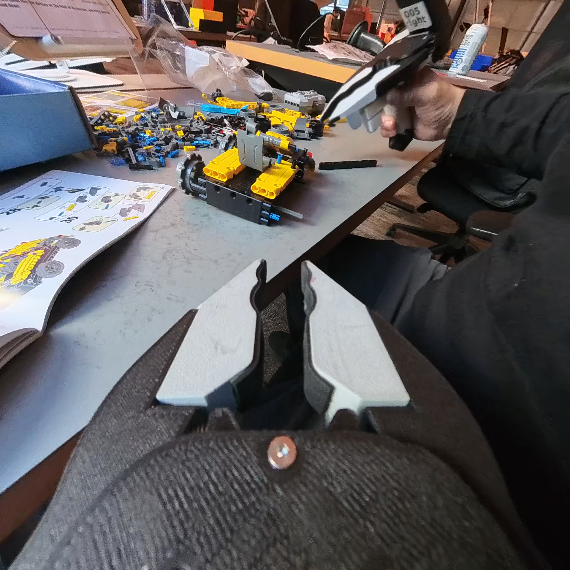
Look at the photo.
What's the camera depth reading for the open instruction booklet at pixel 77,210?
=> 0.208 m.
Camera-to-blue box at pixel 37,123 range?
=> 0.230 m.
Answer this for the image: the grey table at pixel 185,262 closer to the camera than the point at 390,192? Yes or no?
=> Yes.
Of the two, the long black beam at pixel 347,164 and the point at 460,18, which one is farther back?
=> The point at 460,18.
